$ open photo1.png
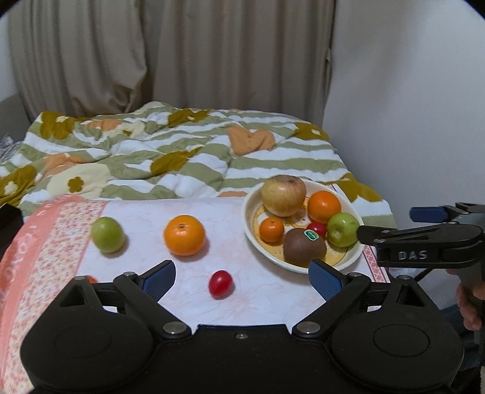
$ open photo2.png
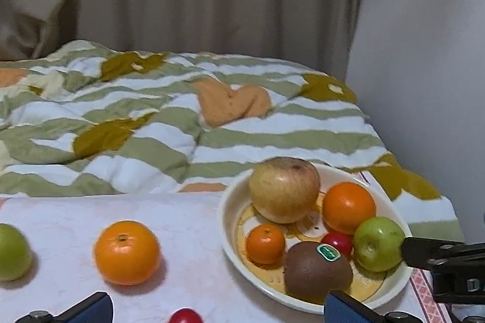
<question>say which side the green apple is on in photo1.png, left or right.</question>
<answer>Right.</answer>
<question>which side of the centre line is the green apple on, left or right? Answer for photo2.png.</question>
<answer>Right.</answer>
